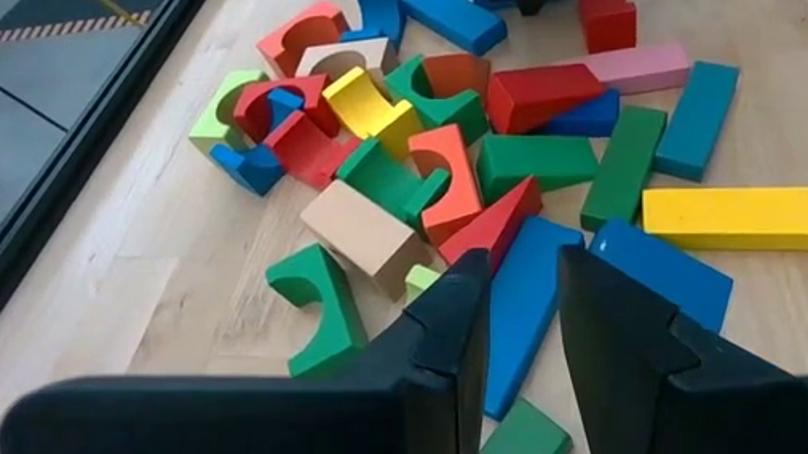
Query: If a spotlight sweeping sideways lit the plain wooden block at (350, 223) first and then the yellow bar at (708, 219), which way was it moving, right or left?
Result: Right.
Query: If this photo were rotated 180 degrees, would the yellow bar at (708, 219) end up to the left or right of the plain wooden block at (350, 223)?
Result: Left.
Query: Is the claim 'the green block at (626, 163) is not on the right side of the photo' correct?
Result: No.
